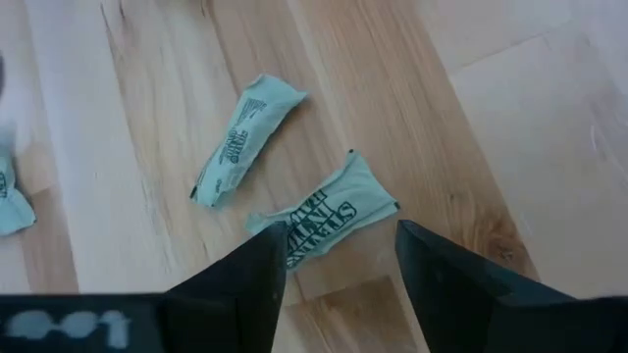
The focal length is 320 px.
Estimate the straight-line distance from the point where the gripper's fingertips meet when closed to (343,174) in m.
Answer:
0.021

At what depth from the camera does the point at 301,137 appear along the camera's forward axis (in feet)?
0.400

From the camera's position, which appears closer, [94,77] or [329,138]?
[329,138]

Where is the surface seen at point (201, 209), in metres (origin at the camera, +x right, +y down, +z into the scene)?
(-0.047, 0.012, 0.129)

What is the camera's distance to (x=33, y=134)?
0.156 metres

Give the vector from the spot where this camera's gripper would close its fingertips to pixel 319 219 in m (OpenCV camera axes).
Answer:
(-0.009, -0.005, 0.001)

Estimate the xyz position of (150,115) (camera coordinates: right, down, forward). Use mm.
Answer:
(-74, -29, 141)

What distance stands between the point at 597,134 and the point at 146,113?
170 millimetres

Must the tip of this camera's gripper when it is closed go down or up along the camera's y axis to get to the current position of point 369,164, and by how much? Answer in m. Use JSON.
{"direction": "up", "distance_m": 0.025}

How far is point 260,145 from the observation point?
120 millimetres

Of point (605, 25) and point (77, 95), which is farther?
point (77, 95)

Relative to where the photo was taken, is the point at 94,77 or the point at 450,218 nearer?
the point at 450,218

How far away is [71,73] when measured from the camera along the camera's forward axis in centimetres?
15.5

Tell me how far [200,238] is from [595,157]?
0.460 feet

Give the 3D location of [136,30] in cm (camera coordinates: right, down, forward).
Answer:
(-8.4, -7.0, 14.8)

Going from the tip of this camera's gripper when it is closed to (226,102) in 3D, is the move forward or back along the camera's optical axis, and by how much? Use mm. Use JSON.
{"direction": "forward", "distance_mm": 22}

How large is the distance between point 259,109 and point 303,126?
0.018 metres

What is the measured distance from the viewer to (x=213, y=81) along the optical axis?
135 millimetres

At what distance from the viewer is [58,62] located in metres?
0.158

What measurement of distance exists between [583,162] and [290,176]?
9.6 centimetres

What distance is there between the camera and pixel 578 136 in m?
0.100

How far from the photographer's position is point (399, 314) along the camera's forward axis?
4.20 inches

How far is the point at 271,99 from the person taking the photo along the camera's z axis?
12.3cm

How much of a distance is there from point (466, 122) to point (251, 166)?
80 millimetres

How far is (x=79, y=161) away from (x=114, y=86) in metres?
0.039
